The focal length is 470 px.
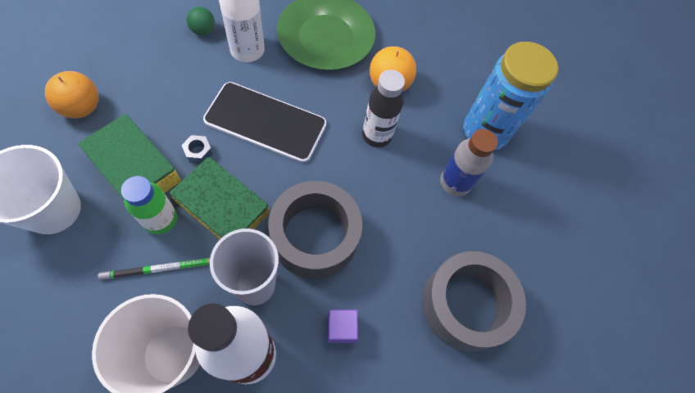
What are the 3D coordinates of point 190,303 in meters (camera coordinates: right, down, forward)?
(-0.182, 0.124, 0.540)

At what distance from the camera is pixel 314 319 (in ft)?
1.786

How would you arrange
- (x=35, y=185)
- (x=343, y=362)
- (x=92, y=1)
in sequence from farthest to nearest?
(x=92, y=1) → (x=35, y=185) → (x=343, y=362)

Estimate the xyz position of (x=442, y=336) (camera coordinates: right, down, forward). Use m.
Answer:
(0.109, 0.161, 0.534)

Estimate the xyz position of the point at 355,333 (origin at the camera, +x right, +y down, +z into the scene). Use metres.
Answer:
(0.009, 0.151, 0.511)

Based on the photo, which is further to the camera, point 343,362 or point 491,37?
point 491,37

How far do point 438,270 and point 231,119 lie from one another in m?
0.339

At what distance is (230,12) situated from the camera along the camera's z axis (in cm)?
59.8

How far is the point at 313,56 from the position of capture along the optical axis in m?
0.689

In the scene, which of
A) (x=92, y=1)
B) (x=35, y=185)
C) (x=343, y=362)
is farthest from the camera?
(x=92, y=1)

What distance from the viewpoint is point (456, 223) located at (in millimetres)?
608

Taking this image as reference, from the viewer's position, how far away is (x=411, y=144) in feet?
2.134

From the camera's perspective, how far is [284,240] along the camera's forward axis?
530mm

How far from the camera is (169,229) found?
57.0cm

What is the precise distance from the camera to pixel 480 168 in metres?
0.552

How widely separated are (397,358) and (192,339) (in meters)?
0.292

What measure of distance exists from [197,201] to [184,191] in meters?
0.020

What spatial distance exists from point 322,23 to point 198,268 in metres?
0.414

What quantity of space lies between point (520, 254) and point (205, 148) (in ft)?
1.404

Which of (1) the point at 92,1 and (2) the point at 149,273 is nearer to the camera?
(2) the point at 149,273

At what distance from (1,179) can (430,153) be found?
52.3cm

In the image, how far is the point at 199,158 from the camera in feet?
1.962
